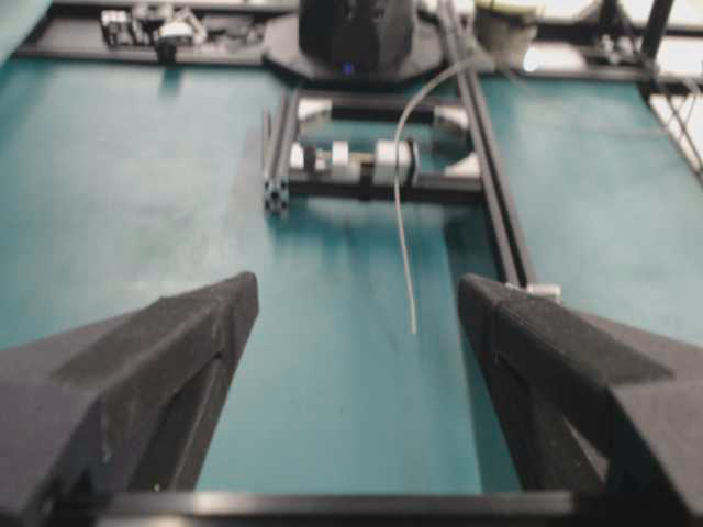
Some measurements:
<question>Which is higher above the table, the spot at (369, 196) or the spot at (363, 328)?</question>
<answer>spot at (369, 196)</answer>
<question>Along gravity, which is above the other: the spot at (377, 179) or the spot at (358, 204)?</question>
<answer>spot at (377, 179)</answer>
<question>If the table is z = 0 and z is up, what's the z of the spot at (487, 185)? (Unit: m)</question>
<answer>0.032</answer>
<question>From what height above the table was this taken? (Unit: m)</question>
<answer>0.321</answer>
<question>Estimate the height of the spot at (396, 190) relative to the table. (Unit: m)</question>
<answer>0.028</answer>
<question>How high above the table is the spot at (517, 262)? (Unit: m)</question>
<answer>0.033</answer>
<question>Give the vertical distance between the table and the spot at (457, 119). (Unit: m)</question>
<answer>0.031</answer>
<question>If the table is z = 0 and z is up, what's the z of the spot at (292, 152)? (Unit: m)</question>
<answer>0.037</answer>
